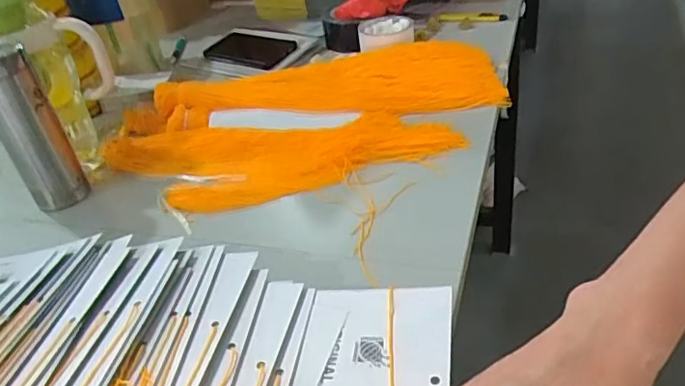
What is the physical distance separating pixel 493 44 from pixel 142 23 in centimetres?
58.6

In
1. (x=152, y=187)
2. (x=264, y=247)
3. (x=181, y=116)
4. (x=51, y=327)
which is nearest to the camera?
(x=51, y=327)

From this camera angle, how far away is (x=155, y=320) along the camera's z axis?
0.414 metres

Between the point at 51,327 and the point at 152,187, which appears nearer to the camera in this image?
the point at 51,327

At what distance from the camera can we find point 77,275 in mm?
459

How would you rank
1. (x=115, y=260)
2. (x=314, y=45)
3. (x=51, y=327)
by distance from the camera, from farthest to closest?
(x=314, y=45), (x=115, y=260), (x=51, y=327)

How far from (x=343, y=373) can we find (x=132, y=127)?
55.0 cm

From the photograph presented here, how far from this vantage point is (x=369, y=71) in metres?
0.741

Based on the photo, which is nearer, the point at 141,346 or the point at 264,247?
the point at 141,346

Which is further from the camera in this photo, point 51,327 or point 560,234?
point 560,234

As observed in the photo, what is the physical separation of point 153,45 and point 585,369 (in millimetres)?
889

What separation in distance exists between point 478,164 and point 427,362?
31.5cm

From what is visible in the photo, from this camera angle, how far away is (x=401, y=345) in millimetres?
381

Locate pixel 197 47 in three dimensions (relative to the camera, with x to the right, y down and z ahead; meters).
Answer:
(-0.253, -0.253, 0.985)

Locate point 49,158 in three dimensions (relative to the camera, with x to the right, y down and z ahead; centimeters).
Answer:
(-32.8, -3.8, 63.3)

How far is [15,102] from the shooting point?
0.591 meters

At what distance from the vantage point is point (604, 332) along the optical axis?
0.276 metres

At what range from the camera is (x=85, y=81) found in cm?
85.0

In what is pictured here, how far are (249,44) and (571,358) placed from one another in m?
0.822

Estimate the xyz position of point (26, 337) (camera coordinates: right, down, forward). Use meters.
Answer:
(-0.227, 0.104, 0.406)

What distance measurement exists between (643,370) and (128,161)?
0.625 metres

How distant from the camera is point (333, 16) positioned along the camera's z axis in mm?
893

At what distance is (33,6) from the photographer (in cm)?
66.4
